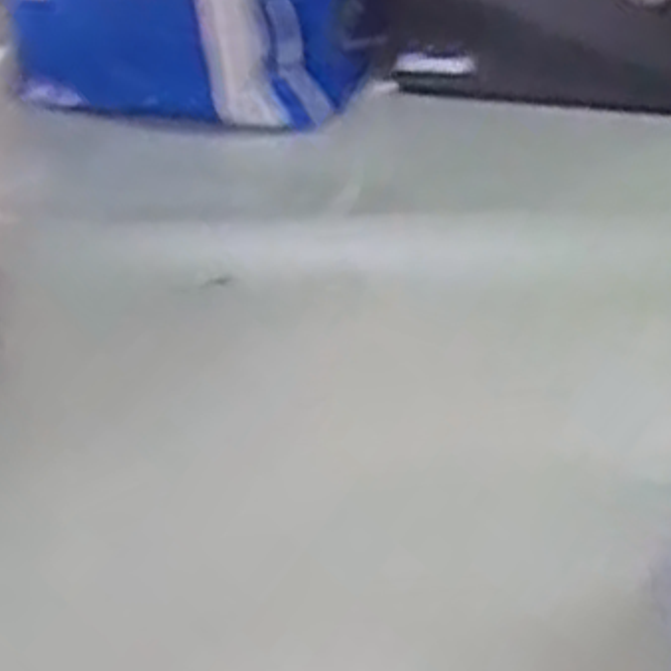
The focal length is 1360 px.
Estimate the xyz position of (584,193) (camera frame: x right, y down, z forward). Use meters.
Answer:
(0.132, -0.075, 0.725)

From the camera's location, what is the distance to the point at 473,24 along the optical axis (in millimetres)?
807

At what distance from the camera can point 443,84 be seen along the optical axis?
31.59 inches

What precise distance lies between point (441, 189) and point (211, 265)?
139 millimetres

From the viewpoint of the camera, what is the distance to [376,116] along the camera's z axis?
78.2 cm

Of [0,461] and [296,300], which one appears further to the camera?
[296,300]

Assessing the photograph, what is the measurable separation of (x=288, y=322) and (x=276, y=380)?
42 millimetres

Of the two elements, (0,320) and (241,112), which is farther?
(241,112)

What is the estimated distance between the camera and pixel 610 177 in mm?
737

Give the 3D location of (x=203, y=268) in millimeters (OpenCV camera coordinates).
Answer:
(-64, -32, 655)

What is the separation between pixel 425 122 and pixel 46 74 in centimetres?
22.0

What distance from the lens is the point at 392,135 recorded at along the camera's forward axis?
0.76 m

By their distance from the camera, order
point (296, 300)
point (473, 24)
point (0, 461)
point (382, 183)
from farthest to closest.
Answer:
point (473, 24) > point (382, 183) > point (296, 300) > point (0, 461)

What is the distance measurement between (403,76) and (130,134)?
16.1cm

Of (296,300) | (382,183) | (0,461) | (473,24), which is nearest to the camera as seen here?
(0,461)

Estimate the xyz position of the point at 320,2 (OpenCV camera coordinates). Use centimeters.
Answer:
(-0.8, -18.4, 76.0)

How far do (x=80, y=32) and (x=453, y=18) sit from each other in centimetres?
21.5

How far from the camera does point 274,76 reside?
765 millimetres

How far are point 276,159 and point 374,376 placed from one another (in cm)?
22.2

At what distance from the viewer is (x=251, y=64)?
754 mm

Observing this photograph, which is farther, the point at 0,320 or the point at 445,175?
the point at 445,175

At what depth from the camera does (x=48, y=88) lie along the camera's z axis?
801 mm

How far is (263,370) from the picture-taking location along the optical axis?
0.61 m
